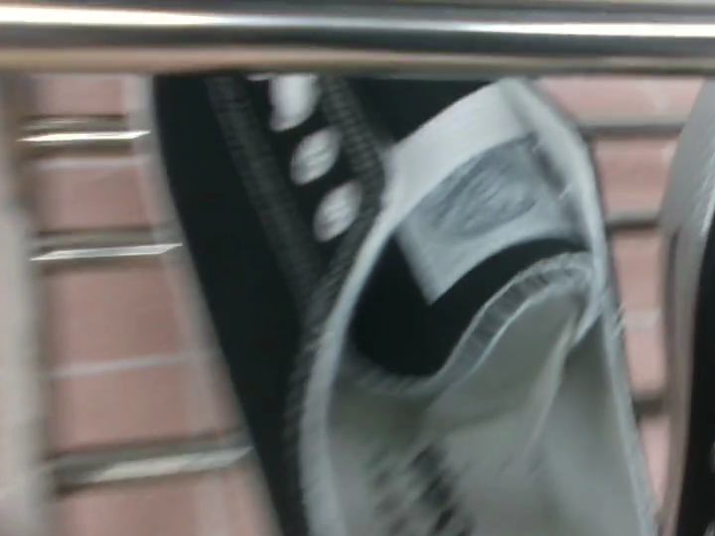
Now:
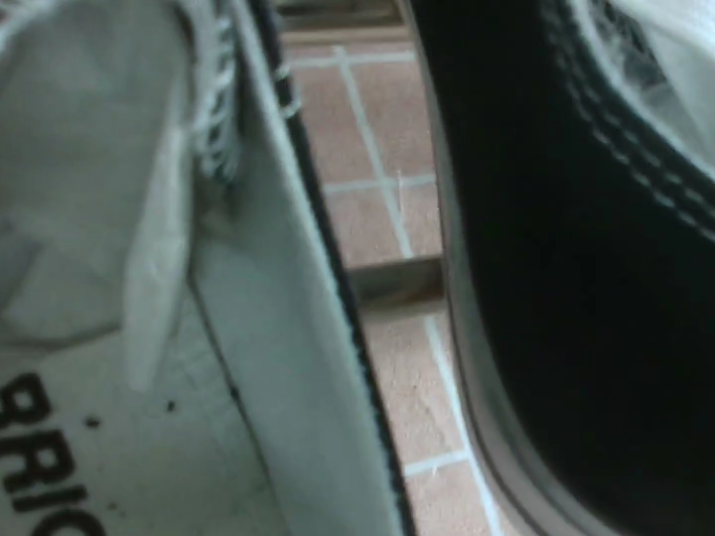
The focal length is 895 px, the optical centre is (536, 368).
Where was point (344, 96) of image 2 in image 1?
hidden
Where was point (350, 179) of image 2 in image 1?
hidden
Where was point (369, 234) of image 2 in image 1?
hidden
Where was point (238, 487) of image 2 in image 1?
[542, 521]
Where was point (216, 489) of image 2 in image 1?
[530, 521]
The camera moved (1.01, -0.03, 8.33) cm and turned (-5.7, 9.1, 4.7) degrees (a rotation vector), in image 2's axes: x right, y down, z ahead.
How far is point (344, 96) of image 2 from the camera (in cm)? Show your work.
In image 1: hidden, so can't triangulate
Depth by eye ≈ 25.3 cm
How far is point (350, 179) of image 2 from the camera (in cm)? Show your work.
In image 1: hidden, so can't triangulate
Depth by eye ≈ 24.6 cm
